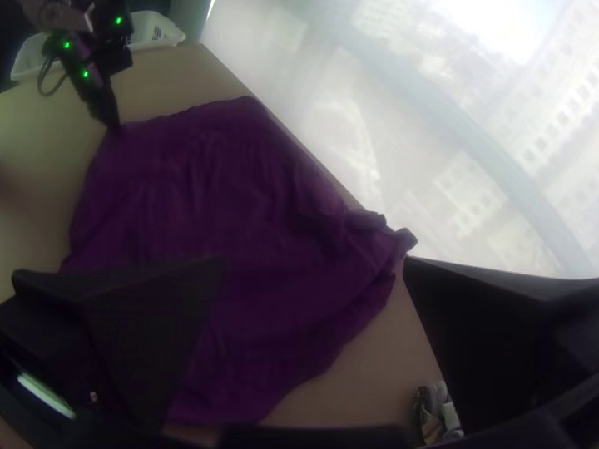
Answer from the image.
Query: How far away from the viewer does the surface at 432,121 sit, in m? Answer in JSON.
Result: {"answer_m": 0.603}
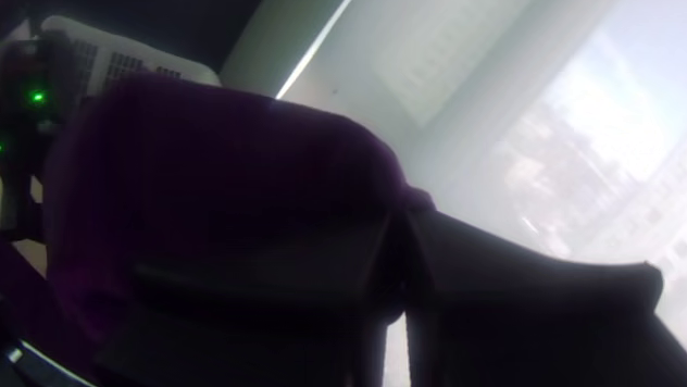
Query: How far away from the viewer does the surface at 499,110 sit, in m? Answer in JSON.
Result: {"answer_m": 0.696}
